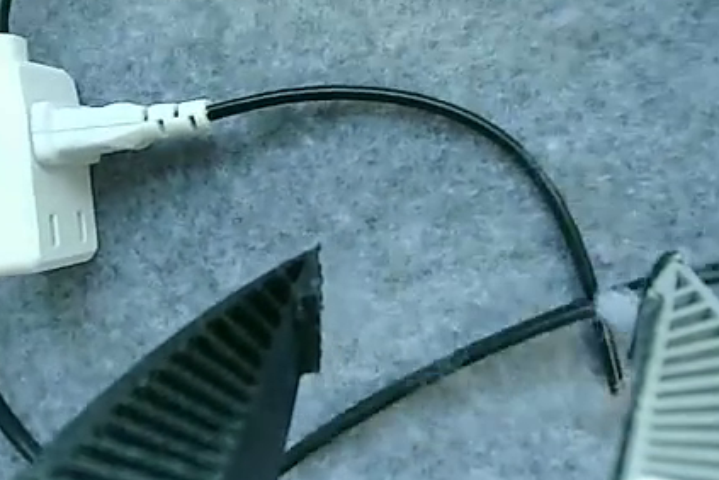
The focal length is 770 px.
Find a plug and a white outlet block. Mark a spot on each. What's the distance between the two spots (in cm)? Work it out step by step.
Plug: at (113, 123), depth: about 17.5 cm
White outlet block: at (16, 169), depth: about 17.3 cm
Difference across the image: about 2.3 cm
Depth difference = 17.5 - 17.3 = 0.2 cm
Distance = sqrt(difference across the image^2 + depth difference^2) = sqrt(2.3^2 + 0.2^2) = 2.3 cm
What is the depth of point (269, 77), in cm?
18.7
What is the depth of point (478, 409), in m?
0.172
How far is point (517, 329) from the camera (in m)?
0.167
